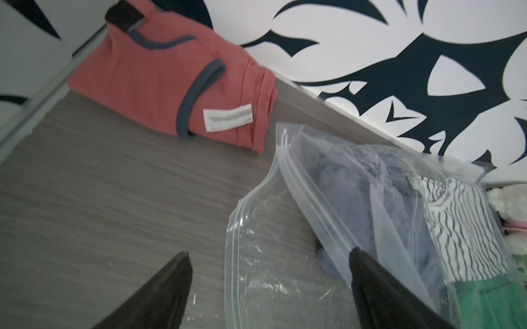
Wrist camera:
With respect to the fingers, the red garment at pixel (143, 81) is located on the left.
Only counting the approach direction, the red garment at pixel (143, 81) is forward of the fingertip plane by 8.3 in.
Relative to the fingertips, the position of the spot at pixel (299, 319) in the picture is lower.
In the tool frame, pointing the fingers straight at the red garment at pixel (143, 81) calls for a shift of 6.6 in to the left and 2.6 in up.
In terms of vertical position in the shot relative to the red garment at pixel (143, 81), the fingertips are further down.
